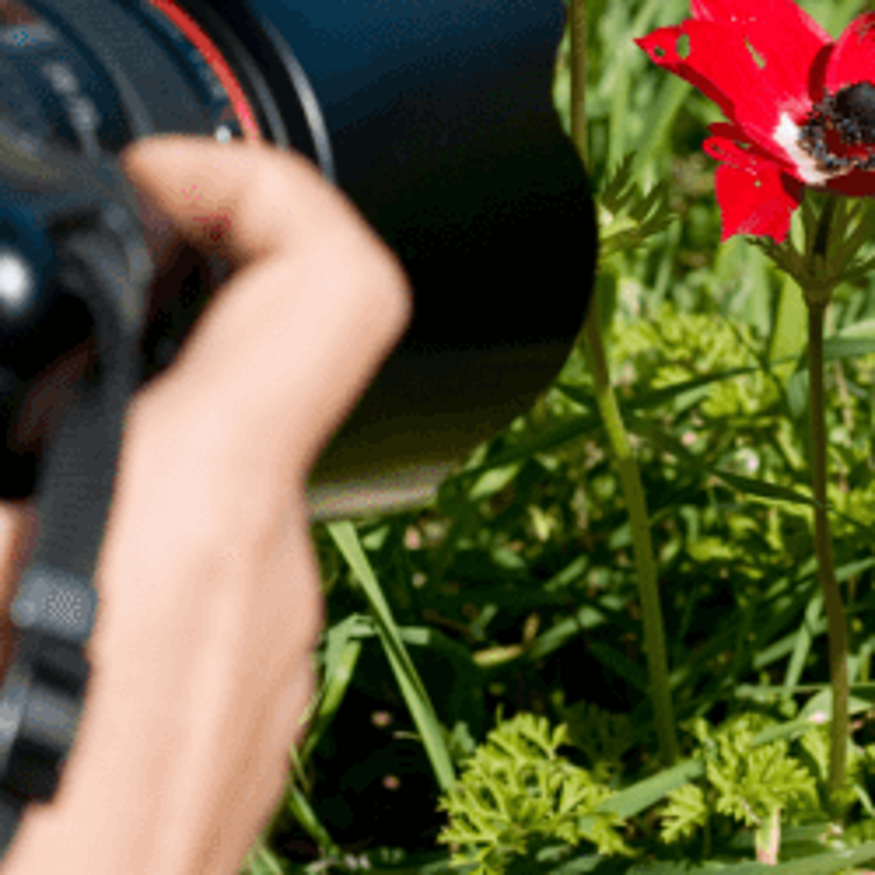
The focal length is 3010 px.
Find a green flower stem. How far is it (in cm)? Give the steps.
Position in the image: (820, 516)
Opposite edges: (827, 194), (834, 803)
Span in the image = √((834 − 827)² + (803 − 194)²) = 609 px
Actual span ≈ 9.1 cm
Distance from the camera = focal length × actual span ÷ span in the image = 3010 × 9.1 ÷ 609 = 45.0 cm
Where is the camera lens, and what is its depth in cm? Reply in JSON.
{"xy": [323, 82], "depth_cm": 40.6}
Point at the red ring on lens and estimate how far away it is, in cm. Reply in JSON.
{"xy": [180, 26], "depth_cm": 41.0}
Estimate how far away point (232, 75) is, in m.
0.406
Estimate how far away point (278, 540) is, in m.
0.387
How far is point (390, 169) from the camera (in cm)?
41.1
